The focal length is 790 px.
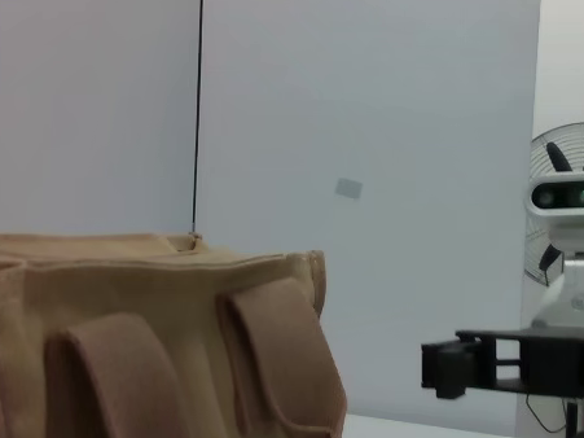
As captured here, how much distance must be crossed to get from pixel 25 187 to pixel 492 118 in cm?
49.4

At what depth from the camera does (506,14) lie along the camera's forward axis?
867 mm

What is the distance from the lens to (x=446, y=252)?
2.957 feet

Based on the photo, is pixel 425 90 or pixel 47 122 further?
pixel 425 90

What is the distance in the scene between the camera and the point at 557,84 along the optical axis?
6.707 ft

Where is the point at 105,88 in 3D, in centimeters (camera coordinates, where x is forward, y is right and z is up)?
(84.1, -19.4, 13.6)

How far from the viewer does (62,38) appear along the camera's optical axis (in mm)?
769

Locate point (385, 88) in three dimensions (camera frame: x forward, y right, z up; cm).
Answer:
(92.9, 11.0, 15.3)

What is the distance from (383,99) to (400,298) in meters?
0.236

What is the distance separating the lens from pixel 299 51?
976 mm

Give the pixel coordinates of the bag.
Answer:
(114, 410)

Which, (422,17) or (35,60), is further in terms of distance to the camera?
(422,17)

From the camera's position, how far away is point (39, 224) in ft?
2.461

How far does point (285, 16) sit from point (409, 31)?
163 mm

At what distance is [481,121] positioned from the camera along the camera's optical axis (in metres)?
0.882

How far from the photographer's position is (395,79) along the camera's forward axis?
0.923 meters

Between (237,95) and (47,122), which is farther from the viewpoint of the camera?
(237,95)

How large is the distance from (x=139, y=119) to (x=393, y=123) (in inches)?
11.48
